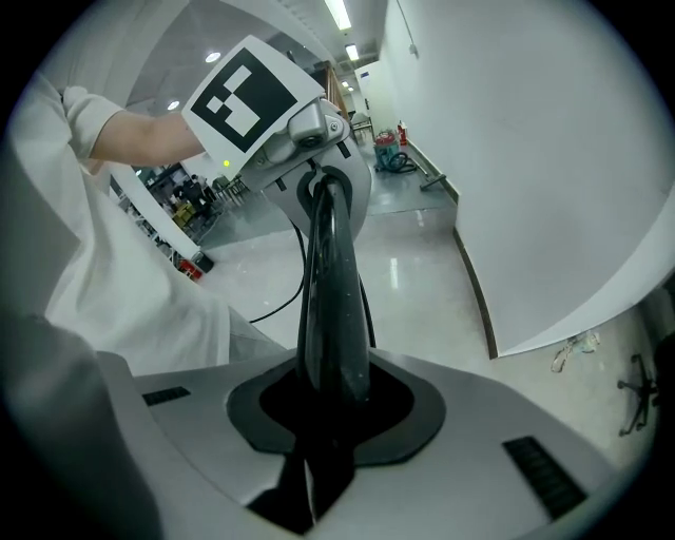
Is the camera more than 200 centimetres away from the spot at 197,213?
Yes.
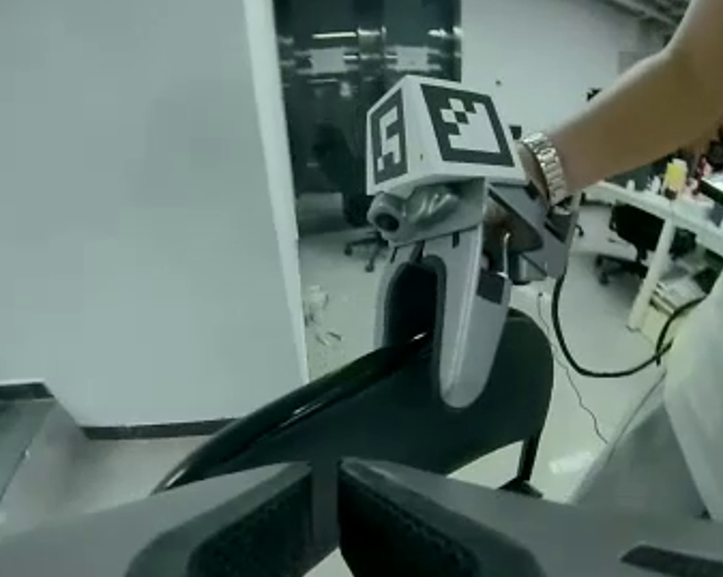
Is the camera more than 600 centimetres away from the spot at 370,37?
No.
